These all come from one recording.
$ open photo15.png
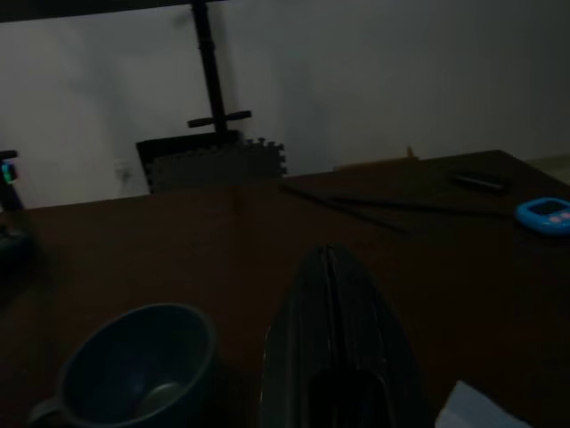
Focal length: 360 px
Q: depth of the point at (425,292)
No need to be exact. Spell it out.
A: Thirty-four centimetres
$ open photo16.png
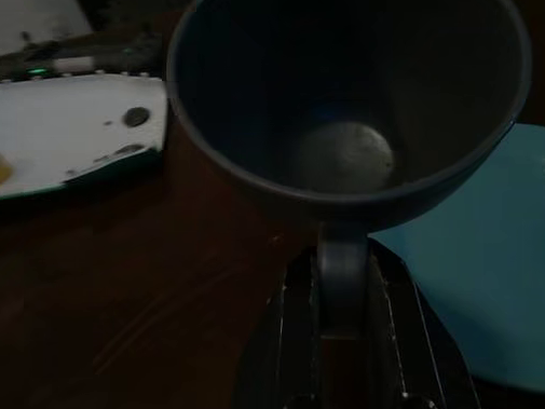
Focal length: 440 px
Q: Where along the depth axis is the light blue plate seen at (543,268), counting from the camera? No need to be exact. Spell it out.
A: Twenty-five centimetres
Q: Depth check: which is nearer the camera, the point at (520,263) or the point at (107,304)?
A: The point at (520,263)
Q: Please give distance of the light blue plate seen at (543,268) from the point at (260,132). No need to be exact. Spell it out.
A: Twenty centimetres
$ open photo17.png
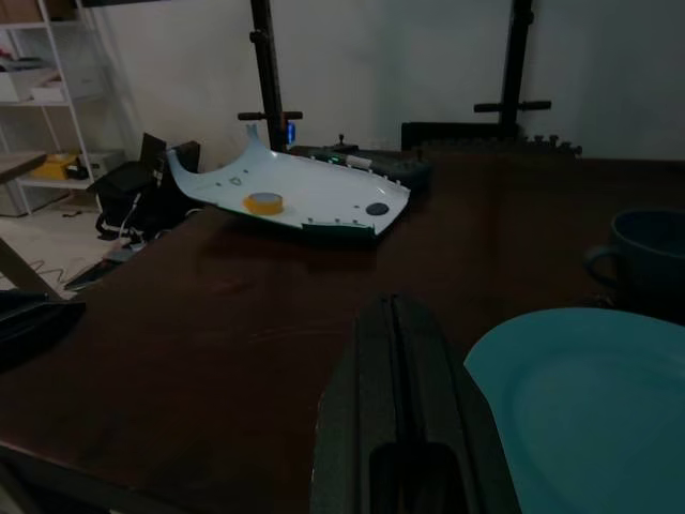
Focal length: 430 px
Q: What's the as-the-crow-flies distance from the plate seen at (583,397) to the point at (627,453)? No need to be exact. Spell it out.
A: Four centimetres
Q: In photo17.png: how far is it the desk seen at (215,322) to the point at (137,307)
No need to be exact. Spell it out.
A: Eight centimetres
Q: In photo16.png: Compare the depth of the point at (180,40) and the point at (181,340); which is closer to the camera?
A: The point at (180,40)
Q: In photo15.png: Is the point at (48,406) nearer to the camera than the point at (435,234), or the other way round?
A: The point at (48,406)
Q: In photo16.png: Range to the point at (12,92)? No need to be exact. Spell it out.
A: Forty-seven centimetres
